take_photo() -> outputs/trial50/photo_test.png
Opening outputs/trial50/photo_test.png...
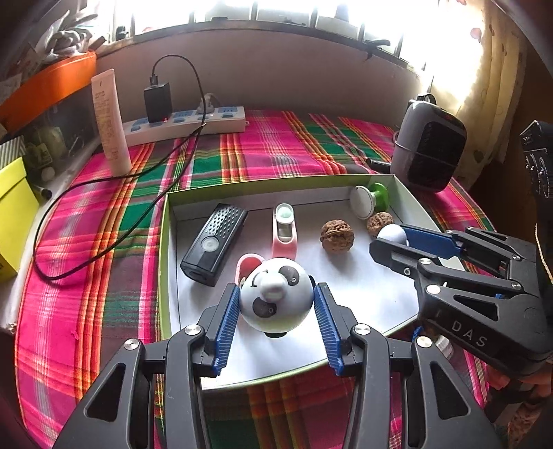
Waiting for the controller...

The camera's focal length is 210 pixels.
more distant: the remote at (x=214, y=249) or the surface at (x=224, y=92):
The surface at (x=224, y=92)
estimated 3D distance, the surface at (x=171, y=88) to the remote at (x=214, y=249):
43.5 cm
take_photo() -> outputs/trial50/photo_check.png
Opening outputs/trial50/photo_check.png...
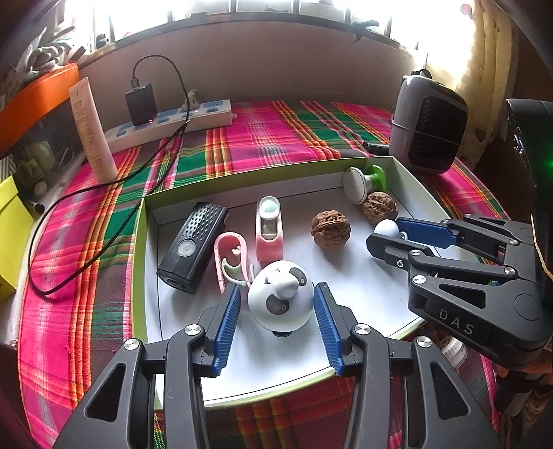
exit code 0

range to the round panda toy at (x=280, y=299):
11.0 cm
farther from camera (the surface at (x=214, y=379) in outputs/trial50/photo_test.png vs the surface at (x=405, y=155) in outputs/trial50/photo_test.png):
The surface at (x=405, y=155) in outputs/trial50/photo_test.png
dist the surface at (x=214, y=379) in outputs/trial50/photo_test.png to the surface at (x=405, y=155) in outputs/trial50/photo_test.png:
31.1 cm
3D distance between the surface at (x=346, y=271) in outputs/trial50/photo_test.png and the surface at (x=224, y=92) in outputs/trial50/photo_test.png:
45.2 cm
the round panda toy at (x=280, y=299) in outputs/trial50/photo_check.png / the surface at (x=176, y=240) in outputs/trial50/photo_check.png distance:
7.8 cm
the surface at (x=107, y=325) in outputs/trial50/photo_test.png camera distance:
11.3 cm
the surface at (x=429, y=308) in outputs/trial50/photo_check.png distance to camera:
7.6 cm
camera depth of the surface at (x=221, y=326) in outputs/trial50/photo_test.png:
8.2 cm
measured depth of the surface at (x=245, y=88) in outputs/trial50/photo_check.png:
39.1 cm
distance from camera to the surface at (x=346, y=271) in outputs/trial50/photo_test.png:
16.8 cm
